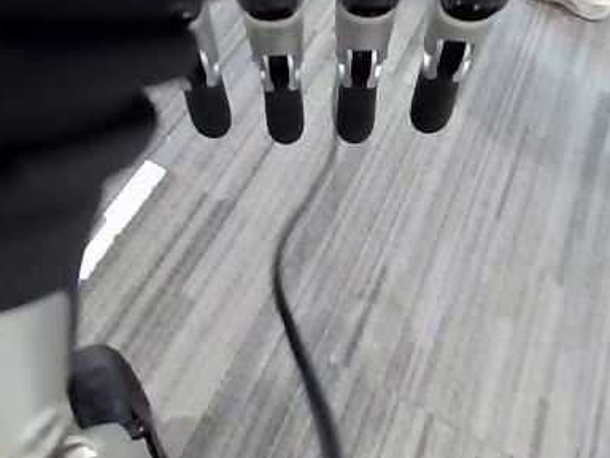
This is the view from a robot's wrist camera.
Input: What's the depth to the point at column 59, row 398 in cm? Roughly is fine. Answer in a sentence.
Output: The camera is 11 cm from the point at column 59, row 398.
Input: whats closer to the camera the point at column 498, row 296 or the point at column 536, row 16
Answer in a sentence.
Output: I'd say the point at column 498, row 296.
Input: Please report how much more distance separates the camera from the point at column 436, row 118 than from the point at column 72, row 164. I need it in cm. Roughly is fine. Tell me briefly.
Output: Estimated 12 cm.
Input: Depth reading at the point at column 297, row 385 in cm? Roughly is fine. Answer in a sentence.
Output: The depth is 59 cm.
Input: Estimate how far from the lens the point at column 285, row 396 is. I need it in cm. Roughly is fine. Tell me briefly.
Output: Estimated at 59 cm.
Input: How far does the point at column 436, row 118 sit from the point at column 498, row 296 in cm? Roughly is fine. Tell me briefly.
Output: Straight line: 57 cm.
